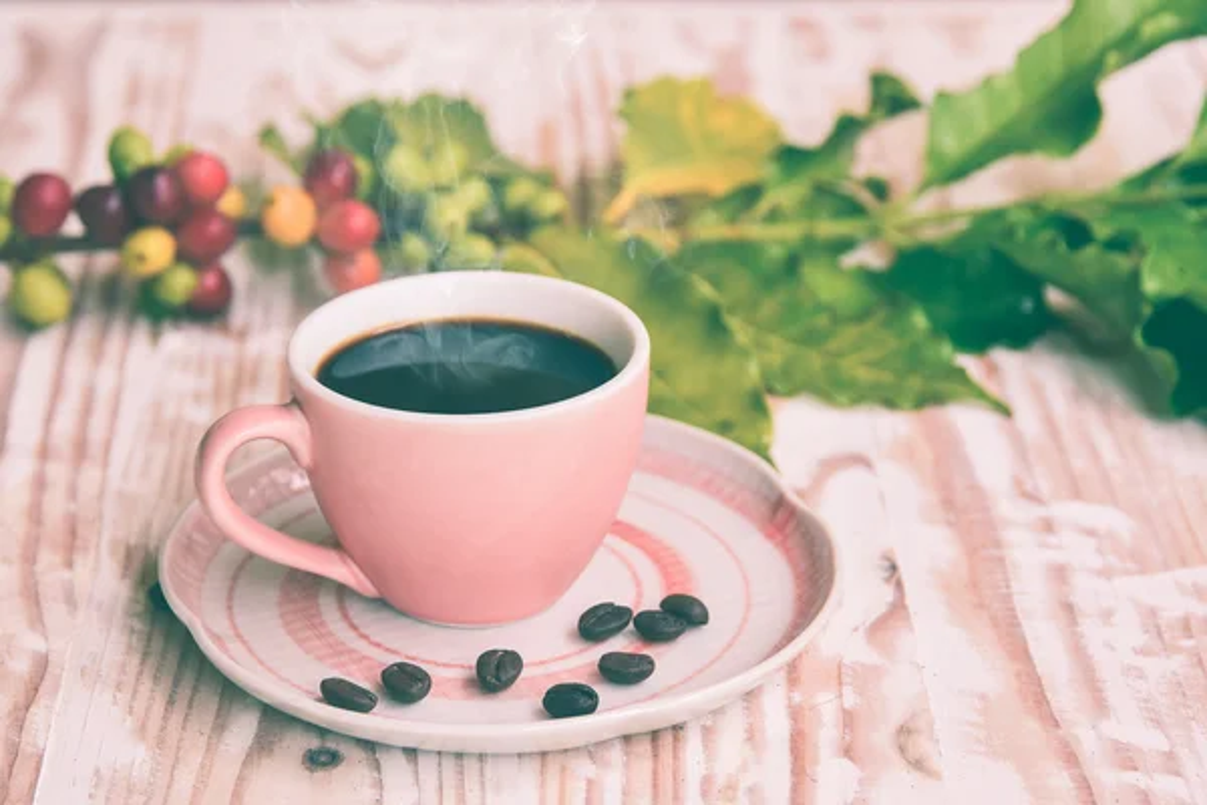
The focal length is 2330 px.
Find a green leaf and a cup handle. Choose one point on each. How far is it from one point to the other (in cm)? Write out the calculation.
Green leaf: at (829, 329), depth: about 59.7 cm
Cup handle: at (246, 524), depth: about 47.2 cm
Gap across the image: about 13.7 cm
Depth gap = 59.7 - 47.2 = 12.5 cm
Distance = sqrt(gap across the image^2 + depth gap^2) = sqrt(13.7^2 + 12.5^2) = 18.5 cm
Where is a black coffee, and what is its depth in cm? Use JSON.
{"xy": [465, 367], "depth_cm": 49.2}
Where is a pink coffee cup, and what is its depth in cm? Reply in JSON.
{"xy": [447, 469], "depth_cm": 45.2}
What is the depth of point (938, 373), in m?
0.593
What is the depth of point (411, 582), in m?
0.471
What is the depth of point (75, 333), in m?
0.637
